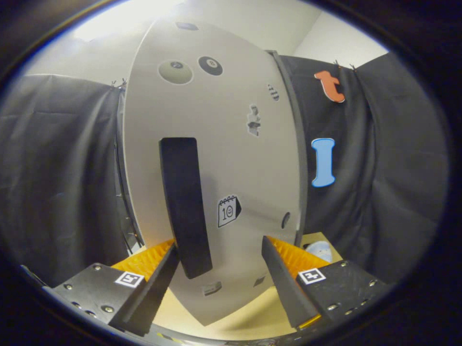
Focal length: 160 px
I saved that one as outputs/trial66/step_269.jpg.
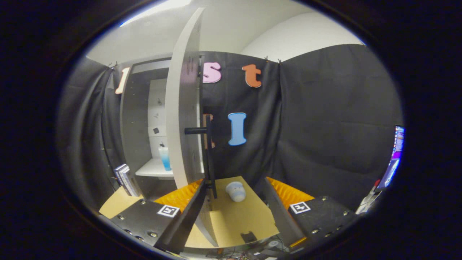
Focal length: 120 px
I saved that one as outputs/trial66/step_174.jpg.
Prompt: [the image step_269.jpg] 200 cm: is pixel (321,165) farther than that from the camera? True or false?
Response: false

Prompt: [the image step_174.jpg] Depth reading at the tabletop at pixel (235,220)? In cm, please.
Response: approx. 48.3 cm

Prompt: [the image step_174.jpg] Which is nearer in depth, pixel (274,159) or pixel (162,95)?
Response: pixel (162,95)

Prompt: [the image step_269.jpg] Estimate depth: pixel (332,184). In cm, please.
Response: approx. 84.9 cm

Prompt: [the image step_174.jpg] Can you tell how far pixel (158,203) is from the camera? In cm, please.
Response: approx. 6.7 cm

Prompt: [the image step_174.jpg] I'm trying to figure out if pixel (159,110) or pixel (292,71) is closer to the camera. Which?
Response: pixel (159,110)

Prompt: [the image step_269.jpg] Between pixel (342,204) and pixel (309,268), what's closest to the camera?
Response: pixel (309,268)

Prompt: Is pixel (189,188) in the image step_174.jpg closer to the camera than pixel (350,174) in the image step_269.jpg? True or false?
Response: true

